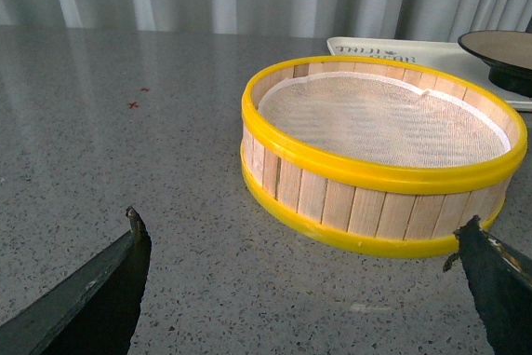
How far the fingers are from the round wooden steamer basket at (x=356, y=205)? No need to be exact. Looks like 13 cm.
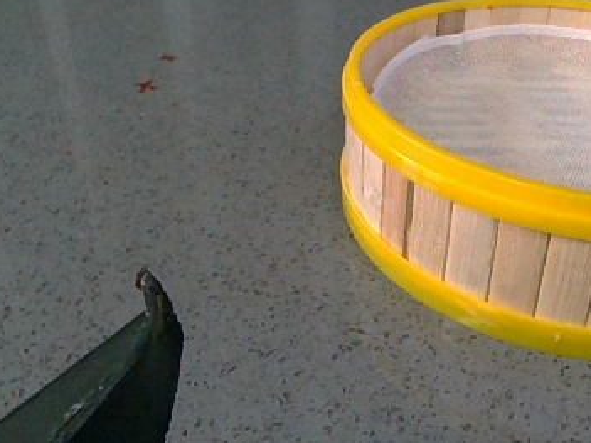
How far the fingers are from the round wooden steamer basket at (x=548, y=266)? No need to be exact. Looks like 13 cm.
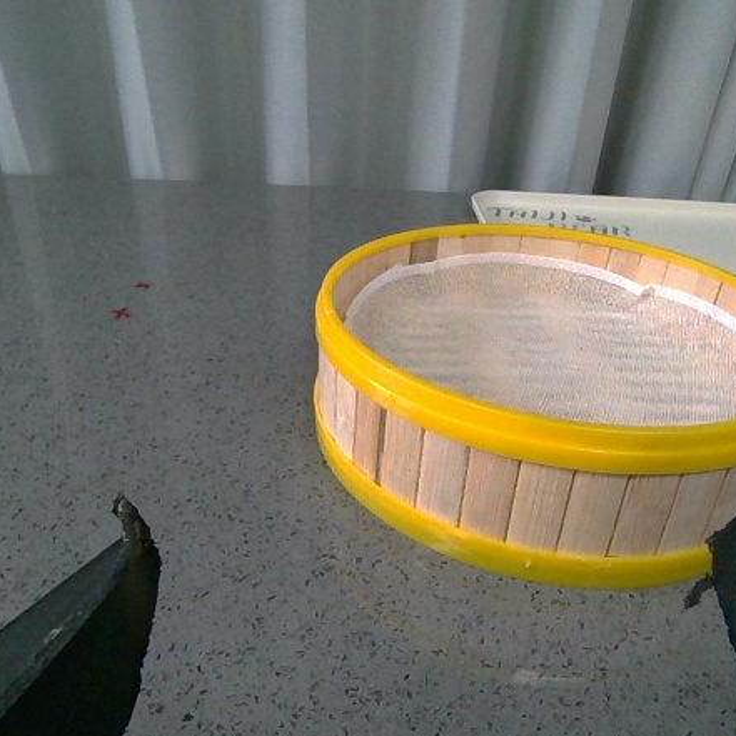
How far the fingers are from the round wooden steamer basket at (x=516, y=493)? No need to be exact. Looks like 13 cm.
